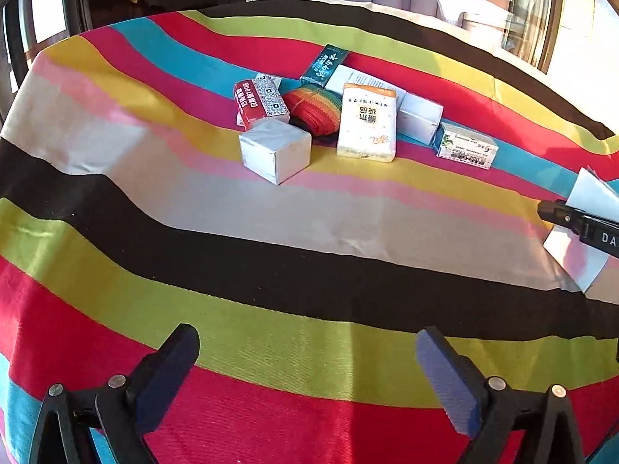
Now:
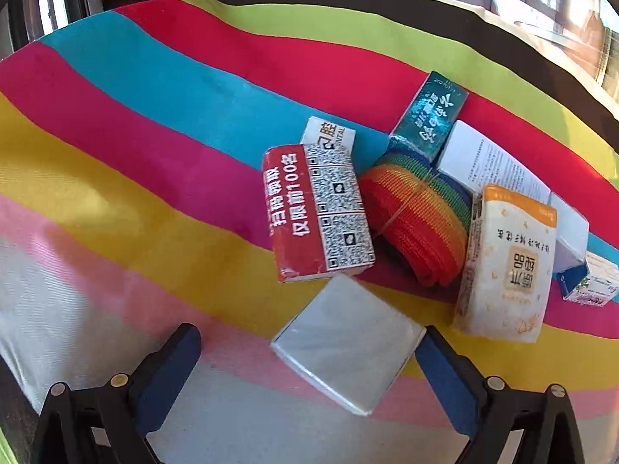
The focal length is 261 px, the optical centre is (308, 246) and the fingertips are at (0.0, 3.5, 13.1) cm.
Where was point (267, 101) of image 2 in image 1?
[235, 70]
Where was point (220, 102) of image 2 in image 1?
[209, 71]
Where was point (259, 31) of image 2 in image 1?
[230, 33]
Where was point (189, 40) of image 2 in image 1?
[189, 38]
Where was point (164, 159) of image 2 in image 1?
[183, 92]
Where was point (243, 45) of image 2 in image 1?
[221, 41]
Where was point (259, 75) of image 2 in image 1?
[230, 57]
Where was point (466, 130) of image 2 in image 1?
[343, 68]
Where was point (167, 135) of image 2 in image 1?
[182, 84]
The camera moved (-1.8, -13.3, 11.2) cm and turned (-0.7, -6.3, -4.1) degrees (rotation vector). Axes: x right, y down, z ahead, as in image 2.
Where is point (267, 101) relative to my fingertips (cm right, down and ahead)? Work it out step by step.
Same point in image 1: (235, 70)
Lens distortion: too large to triangulate
Depth by eye ≈ 17.6 cm
Right of the camera ≈ -3.1 cm
Down from the camera ≈ -11.1 cm
From the fingertips = (right, down, depth) - fingertips = (-3.1, -11.1, 17.6) - (0.0, 3.5, 13.1) = (-3.1, -14.6, 4.5) cm
If I closed now, would that point be between the fingertips? no
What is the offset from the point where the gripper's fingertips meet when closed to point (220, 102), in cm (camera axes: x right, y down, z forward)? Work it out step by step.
Same point in image 1: (209, 71)
Lens distortion: too large to triangulate
Depth by eye ≈ 16.3 cm
Right of the camera ≈ -6.5 cm
Down from the camera ≈ -10.6 cm
From the fingertips = (right, down, depth) - fingertips = (-6.5, -10.6, 16.3) - (0.0, 3.5, 13.1) = (-6.5, -14.1, 3.2) cm
If I closed now, would that point be between the fingertips? no
